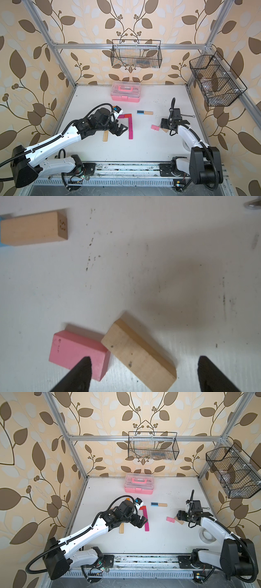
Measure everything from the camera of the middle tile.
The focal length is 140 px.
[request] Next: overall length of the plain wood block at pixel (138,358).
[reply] Probably 75 millimetres.
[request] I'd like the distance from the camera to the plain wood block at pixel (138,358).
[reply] Around 133 millimetres.
